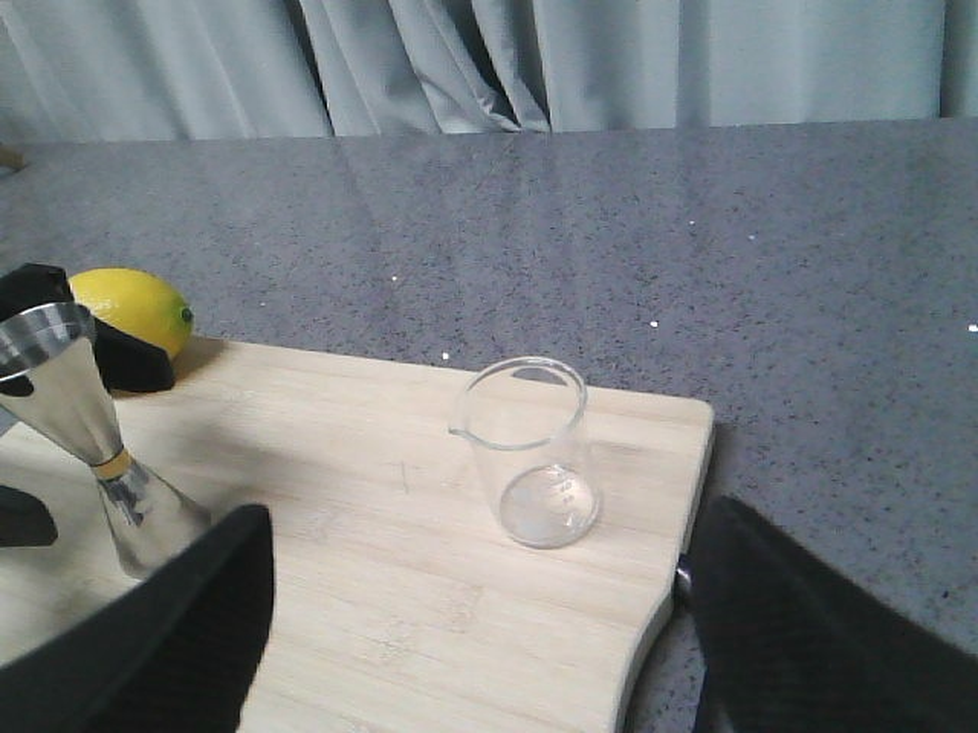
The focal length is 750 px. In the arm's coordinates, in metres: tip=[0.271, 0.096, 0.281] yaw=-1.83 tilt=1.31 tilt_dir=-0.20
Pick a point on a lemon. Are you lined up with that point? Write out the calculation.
Lemon: at (133, 301)
Where the gripper would land if lowered straight down: below the picture
Error right in the picture ≈ -0.212 m
Error up in the picture ≈ 0.271 m
Picture right, in the arm's axes = (cos(yaw), sin(yaw)) = (cos(-1.83), sin(-1.83)) = (-0.256, -0.967)
Picture up, in the arm's axes = (-sin(yaw), cos(yaw)) = (0.967, -0.256)
Move = error right * picture right + error up * picture up = -0.212 * (-0.256, -0.967) + 0.271 * (0.967, -0.256) = (0.316, 0.136) m
Goal = tip + move = (0.271, 0.096) + (0.316, 0.136) = (0.587, 0.232) m
Distance to move = sqrt(0.316^2 + 0.136^2) = 0.344 m
Lined up (within 0.02 m)? 0.344 >= 0.02, so no
